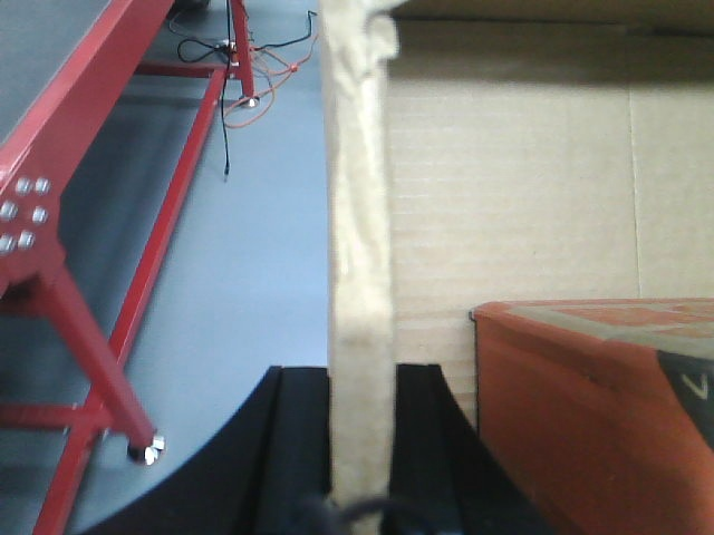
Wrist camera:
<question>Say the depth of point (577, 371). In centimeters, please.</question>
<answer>It's roughly 19.7 centimetres from the lens.</answer>
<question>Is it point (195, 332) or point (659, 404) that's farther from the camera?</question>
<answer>Point (195, 332) is the more distant one.</answer>
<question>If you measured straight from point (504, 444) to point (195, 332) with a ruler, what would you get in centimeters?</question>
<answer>Around 90.6 centimetres.</answer>
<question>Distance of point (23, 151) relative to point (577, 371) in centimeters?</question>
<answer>Roughly 70.3 centimetres in a straight line.</answer>
